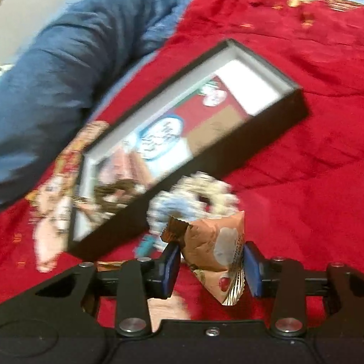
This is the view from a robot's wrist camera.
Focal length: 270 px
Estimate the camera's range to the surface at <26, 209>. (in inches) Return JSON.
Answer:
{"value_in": 23.1}
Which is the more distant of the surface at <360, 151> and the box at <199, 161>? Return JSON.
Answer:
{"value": "box at <199, 161>"}
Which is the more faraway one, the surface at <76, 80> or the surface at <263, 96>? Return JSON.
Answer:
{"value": "surface at <76, 80>"}
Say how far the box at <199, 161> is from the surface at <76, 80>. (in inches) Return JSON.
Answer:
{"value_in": 22.4}
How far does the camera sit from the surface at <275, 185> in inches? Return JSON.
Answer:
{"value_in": 8.7}
